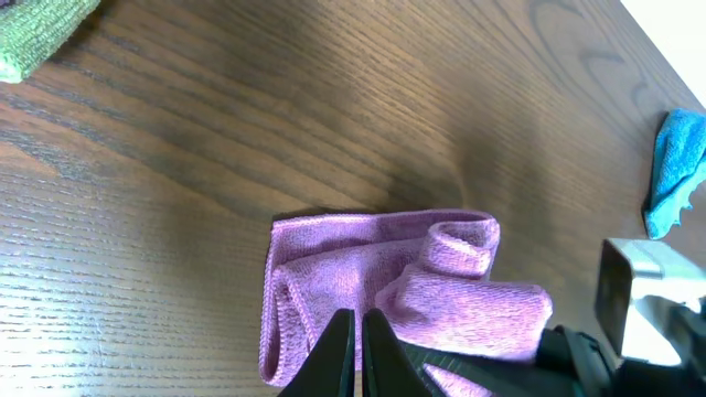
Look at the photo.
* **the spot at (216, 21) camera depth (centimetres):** 18.4
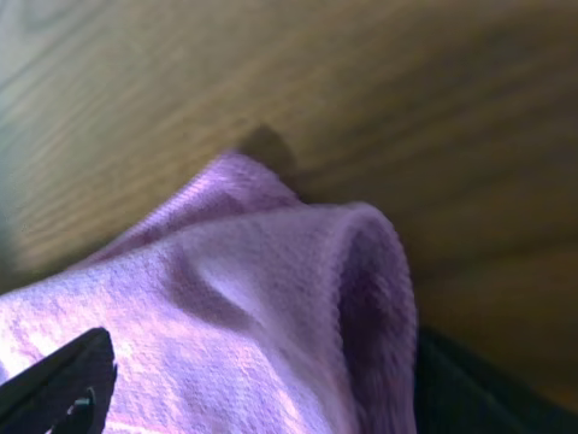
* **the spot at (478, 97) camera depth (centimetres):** 9.3
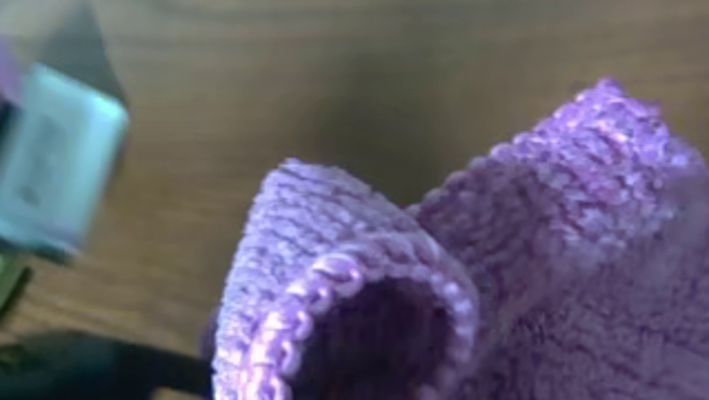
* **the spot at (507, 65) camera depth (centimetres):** 24.2
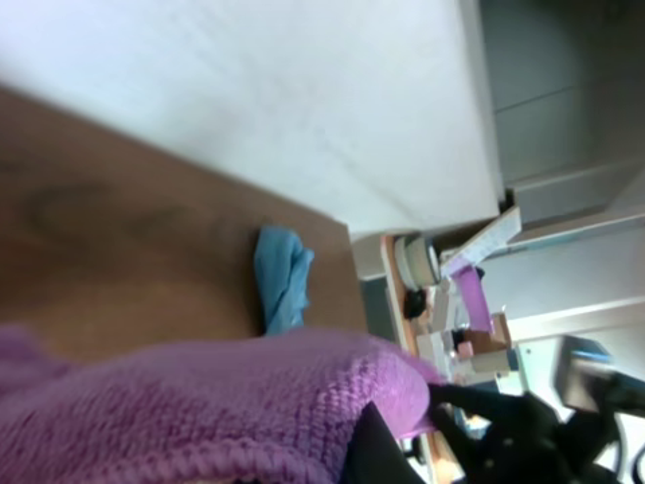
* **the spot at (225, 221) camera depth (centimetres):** 61.3
